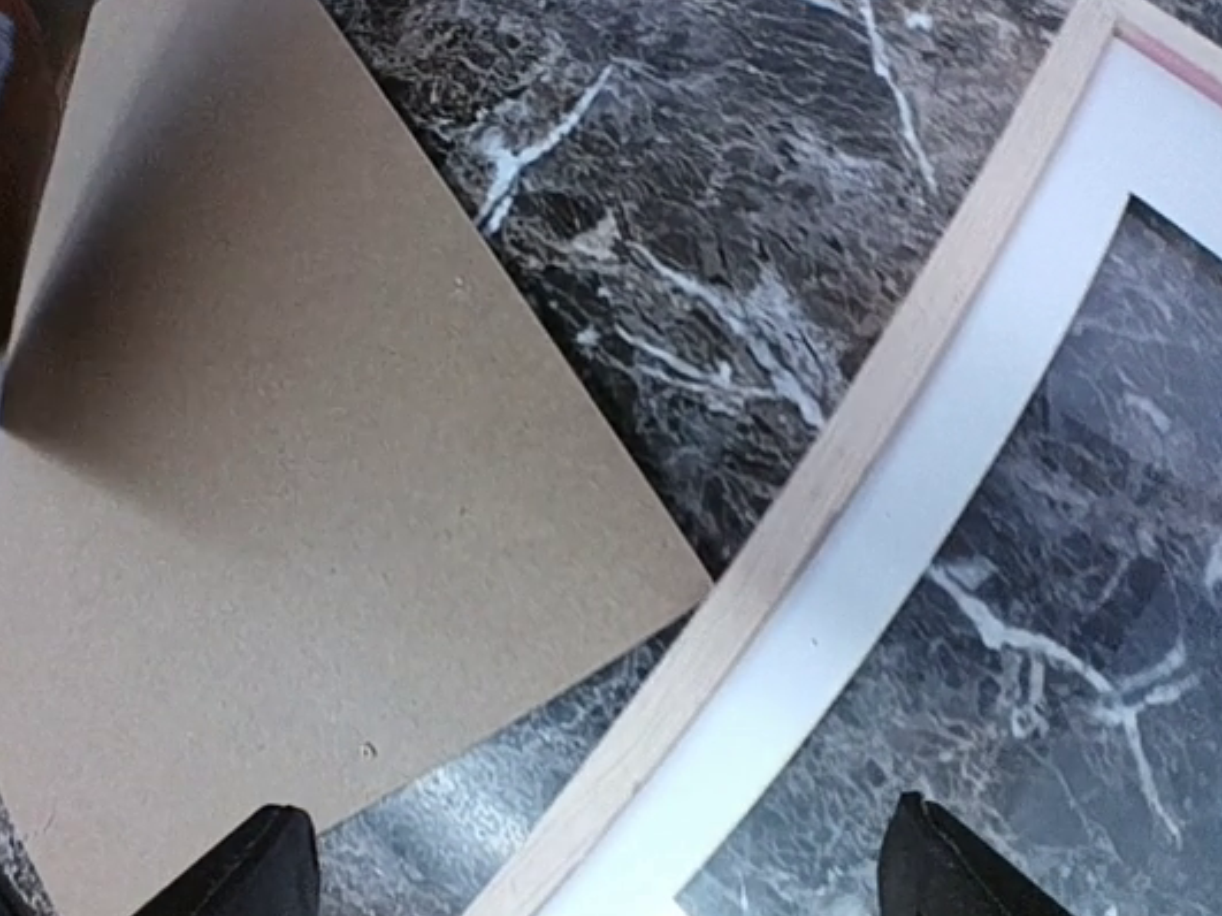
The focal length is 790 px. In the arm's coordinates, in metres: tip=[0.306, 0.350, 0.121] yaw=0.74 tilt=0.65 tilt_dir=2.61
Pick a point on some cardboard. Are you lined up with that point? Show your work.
Cardboard: pixel (318, 521)
Spot straight below the gripper: (681, 735)
Gap right in the image ≈ -0.109 m
Gap up in the image ≈ 0.055 m
Image right, in the arm's axes = (cos(yaw), sin(yaw)) = (cos(0.74), sin(0.74)) = (0.738, 0.674)
Image up, in the arm's axes = (-sin(yaw), cos(yaw)) = (-0.674, 0.738)
Move = gap right × image right + gap up × image up = -0.109 × (0.738, 0.674) + 0.055 × (-0.674, 0.738) = (-0.118, -0.033) m
Target = tip + move = (0.306, 0.350) + (-0.118, -0.033) = (0.188, 0.317) m
Length of the move = √((-0.118)² + (-0.033)²) = 0.123 m
Lined up (within 0.02 m)? 0.123 ≥ 0.02, so no
